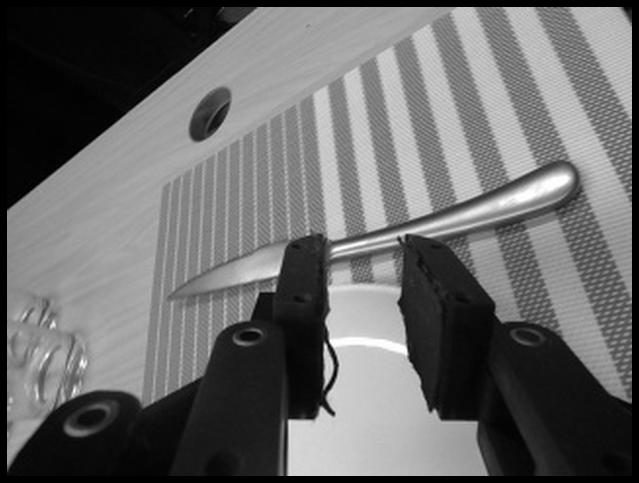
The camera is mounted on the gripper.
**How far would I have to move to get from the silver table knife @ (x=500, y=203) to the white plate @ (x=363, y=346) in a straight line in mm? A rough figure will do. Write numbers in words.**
seventy-nine millimetres

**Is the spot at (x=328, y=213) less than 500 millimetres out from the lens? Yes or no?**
yes

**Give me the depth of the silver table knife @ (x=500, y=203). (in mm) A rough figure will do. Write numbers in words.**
one hundred sixty-six millimetres

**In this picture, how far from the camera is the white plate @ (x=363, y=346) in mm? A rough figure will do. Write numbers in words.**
one hundred seventy-four millimetres

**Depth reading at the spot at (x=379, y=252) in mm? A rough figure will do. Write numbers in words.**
one hundred ninety-six millimetres

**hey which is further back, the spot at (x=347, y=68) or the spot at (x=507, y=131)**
the spot at (x=347, y=68)

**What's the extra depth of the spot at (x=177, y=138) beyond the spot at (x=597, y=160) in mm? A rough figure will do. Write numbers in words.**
two hundred four millimetres

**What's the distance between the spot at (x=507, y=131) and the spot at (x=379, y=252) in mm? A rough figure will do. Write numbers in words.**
seventy-six millimetres

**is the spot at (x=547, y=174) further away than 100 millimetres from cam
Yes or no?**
yes

